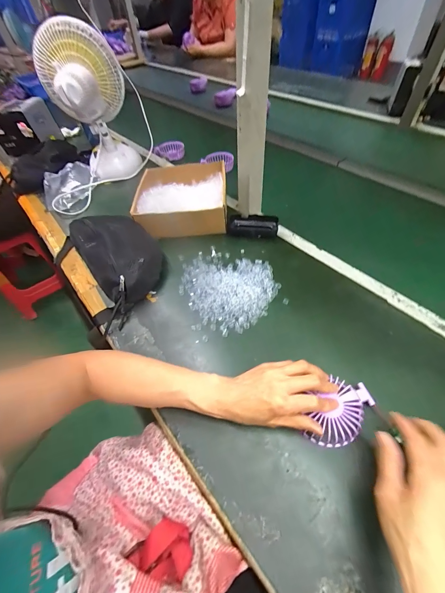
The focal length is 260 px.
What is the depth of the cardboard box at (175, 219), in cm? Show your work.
Endpoints: (131, 206), (226, 206)
Real size: about 23.0 cm
Size in the image = 226 - 131 = 95 px
Distance from the camera = focal length * real size / size in the image = 260 * 23.0 / 95 = 62.9 cm
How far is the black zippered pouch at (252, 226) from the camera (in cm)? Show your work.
Endpoints: (226, 225), (278, 227)
Real size: about 11.5 cm
Size in the image = sqrt((278 - 226)^2 + (227 - 225)^2) = 52 px
Distance from the camera = focal length * real size / size in the image = 260 * 11.5 / 52 = 57.5 cm
